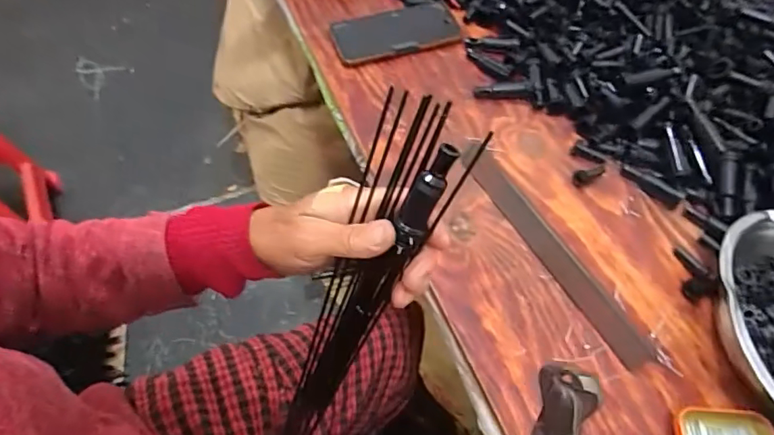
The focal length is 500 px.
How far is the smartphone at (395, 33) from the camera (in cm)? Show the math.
Edge pixels: (334, 46), (456, 20)
Actual size across the line of sight ≈ 16.0 cm
Size in pixels = √((456 − 334)² + (46 − 20)²) = 125 px
Depth = focal length × actual size ÷ size in pixels = 500 × 16.0 ÷ 125 = 64.0 cm
